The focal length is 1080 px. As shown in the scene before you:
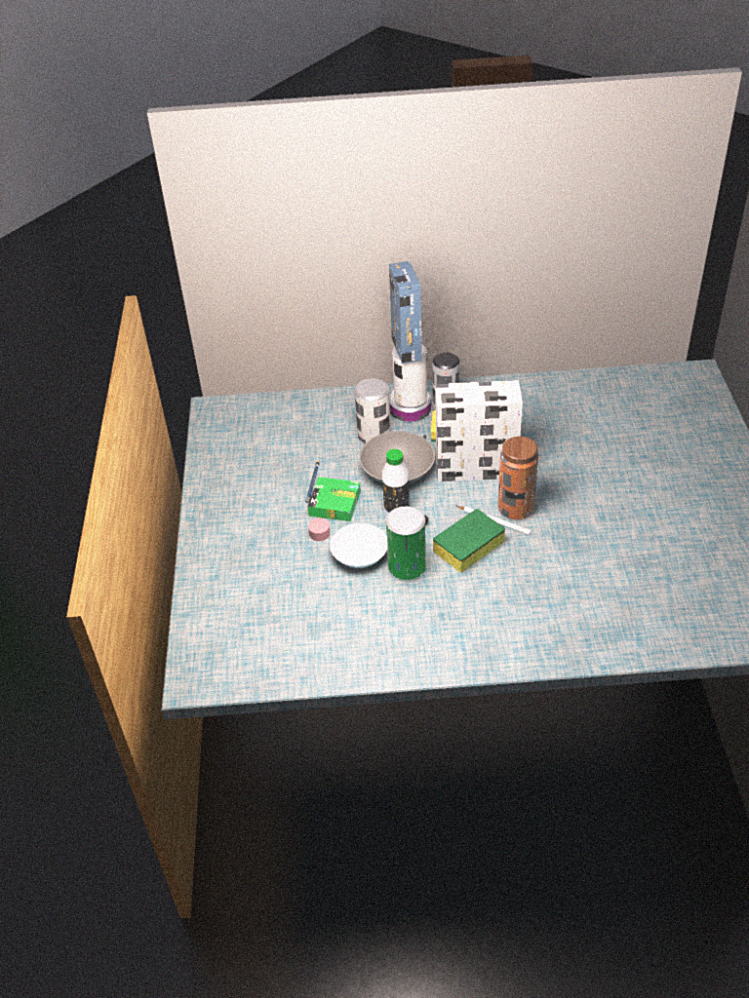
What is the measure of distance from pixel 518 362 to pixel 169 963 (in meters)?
1.485

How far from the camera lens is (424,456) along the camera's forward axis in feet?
6.804

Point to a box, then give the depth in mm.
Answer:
[334, 499], 1990 mm

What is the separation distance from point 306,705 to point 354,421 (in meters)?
0.677

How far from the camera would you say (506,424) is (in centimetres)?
195.3

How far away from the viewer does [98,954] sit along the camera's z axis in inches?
84.14

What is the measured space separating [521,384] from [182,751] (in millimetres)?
1035

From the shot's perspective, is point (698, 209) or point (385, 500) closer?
point (385, 500)

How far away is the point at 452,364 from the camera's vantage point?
2.091 metres

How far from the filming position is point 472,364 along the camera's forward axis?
2.512 meters

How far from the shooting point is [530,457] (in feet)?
6.122

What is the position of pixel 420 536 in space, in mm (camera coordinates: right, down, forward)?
(77, 63, 1811)

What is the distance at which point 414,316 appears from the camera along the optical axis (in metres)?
1.990

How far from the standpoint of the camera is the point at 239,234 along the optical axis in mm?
2239

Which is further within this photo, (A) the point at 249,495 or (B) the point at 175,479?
(B) the point at 175,479

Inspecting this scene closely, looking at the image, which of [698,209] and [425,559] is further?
[698,209]

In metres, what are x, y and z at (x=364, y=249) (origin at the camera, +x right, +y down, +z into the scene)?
(-0.022, -0.527, 2.281)

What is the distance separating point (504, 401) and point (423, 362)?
235 mm

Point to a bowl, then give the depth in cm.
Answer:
(359, 545), 193.5 cm
